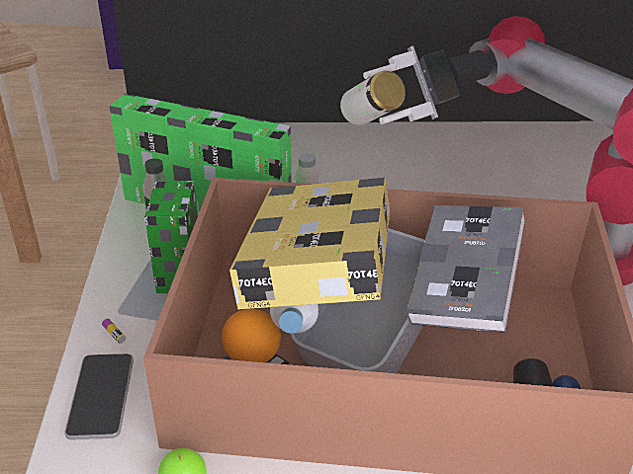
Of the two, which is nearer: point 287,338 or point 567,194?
point 287,338

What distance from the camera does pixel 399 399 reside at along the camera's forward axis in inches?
37.66

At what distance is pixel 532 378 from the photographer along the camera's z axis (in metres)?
1.081

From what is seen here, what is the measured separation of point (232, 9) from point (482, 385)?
99.4 cm

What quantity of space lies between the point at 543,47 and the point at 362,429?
2.540 feet

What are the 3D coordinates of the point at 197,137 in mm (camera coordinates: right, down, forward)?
(-204, -170, 1374)

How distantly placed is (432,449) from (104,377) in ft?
1.572

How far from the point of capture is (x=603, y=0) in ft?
5.297

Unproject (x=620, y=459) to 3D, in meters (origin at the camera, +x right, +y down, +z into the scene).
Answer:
(0.372, 0.273, 0.980)

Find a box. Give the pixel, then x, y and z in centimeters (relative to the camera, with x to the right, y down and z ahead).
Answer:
(315,246), at (-0.2, 1.2, 102.2)

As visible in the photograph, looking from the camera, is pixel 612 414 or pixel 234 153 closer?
pixel 612 414

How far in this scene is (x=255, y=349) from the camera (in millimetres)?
1095

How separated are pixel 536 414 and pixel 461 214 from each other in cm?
32.4

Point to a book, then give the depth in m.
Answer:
(468,268), 1.094 m

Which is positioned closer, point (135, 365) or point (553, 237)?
point (135, 365)

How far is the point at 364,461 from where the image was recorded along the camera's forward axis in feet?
3.395

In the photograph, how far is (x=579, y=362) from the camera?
118.9cm

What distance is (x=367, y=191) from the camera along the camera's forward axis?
1.178 m

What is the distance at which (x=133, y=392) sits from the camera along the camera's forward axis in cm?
114.2
